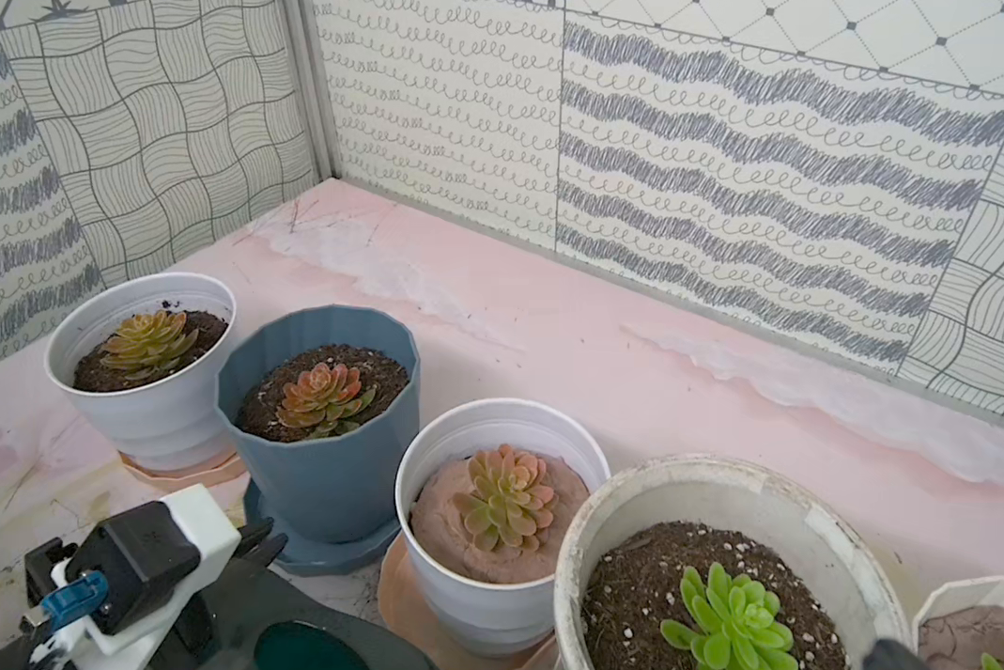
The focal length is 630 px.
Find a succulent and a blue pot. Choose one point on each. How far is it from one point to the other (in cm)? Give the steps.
Succulent: pixel (743, 645), depth: about 30.3 cm
Blue pot: pixel (324, 484), depth: about 41.6 cm
Offset in the image plane: about 24.5 cm
Depth offset = 41.6 - 30.3 = 11.3 cm
Distance = sqrt(offset in the image plane^2 + depth offset^2) = sqrt(24.5^2 + 11.3^2) = 27.0 cm
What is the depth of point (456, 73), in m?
0.762
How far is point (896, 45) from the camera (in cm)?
52.0
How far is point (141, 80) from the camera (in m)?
0.703
